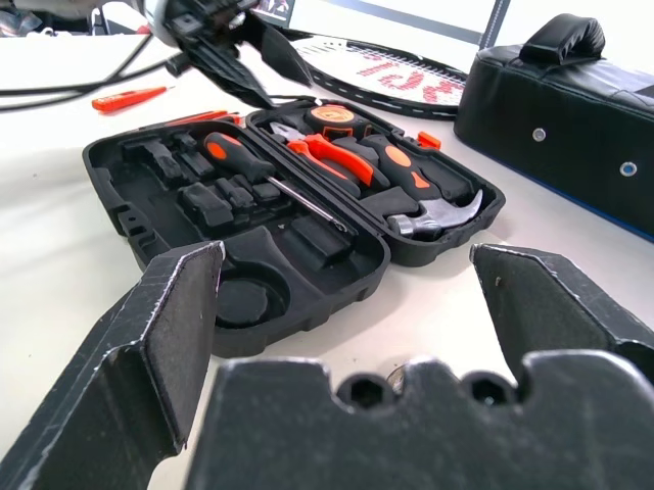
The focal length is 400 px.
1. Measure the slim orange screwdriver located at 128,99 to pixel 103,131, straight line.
roughly 73 mm
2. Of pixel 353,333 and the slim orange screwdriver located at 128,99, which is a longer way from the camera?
the slim orange screwdriver located at 128,99
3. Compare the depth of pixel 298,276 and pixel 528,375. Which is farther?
pixel 298,276
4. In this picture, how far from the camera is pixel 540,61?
roughly 433 mm
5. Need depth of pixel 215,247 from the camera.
roughly 100 mm
